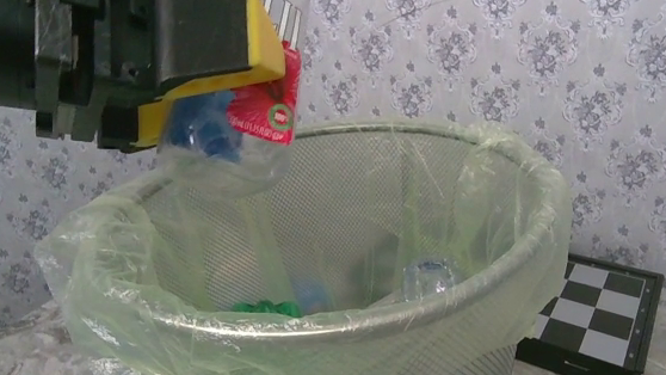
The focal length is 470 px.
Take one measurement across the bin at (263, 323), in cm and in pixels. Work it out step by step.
True size: about 23.8 cm
Opposite edges: (67, 323), (534, 323)
Size in pixels = 534 - 67 = 467 px
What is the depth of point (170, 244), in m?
0.314
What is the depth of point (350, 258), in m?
0.440
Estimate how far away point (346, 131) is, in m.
0.393
